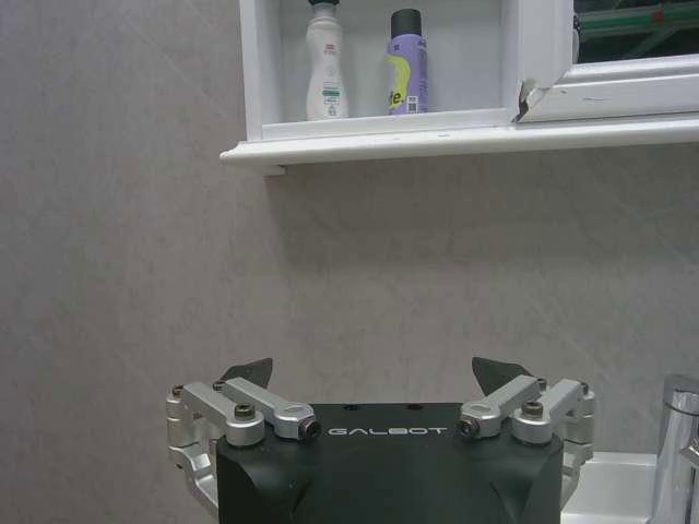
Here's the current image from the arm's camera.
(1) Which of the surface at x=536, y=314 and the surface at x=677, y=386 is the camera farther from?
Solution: the surface at x=536, y=314
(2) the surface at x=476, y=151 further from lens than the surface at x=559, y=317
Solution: no
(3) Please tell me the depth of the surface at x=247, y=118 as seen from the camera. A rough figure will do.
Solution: 45 cm
